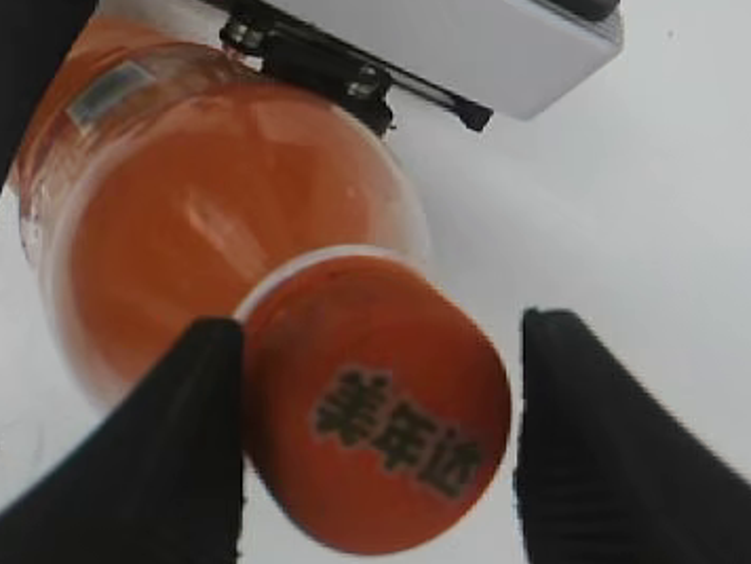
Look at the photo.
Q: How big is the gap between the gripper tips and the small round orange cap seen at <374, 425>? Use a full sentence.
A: The small round orange cap seen at <374, 425> is located 16 mm from the end effector's fingertips.
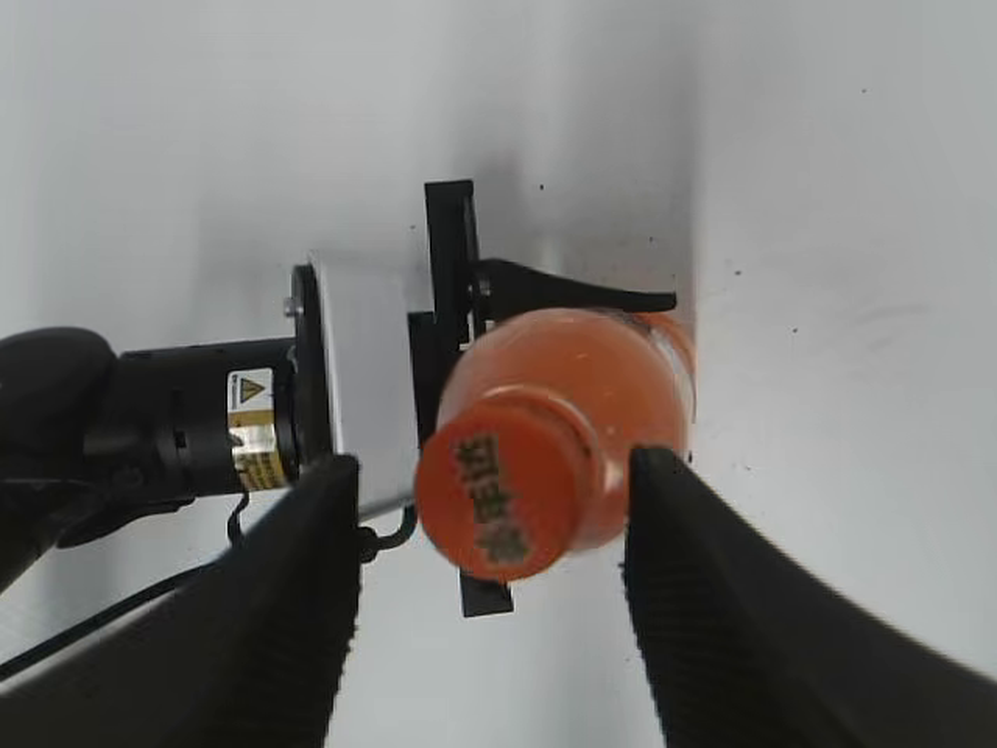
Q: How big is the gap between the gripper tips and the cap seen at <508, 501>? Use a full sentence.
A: The cap seen at <508, 501> is located 2 mm from the end effector's fingertips.
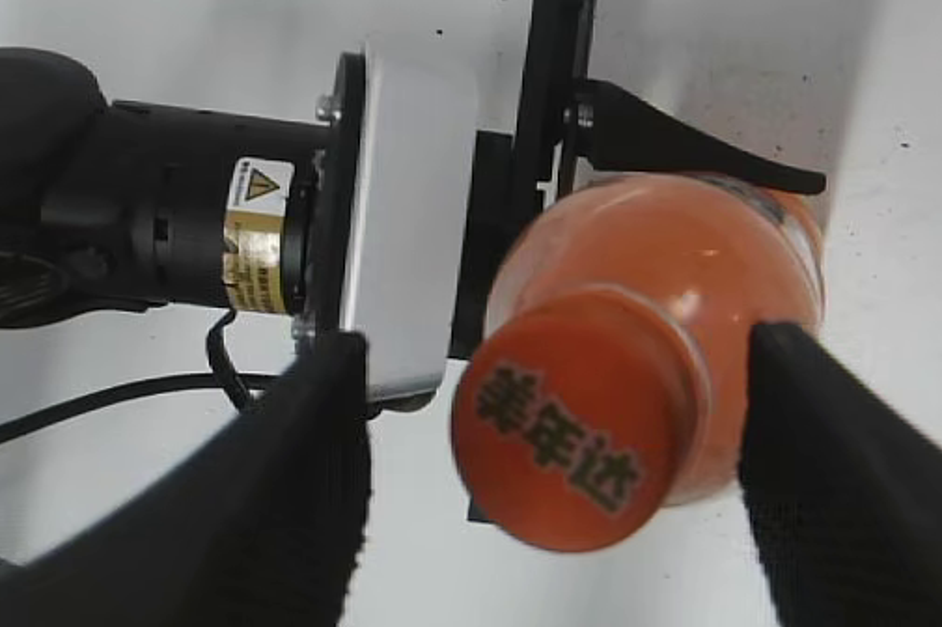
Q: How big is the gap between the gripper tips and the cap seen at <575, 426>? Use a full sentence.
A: The cap seen at <575, 426> is located 17 mm from the end effector's fingertips.
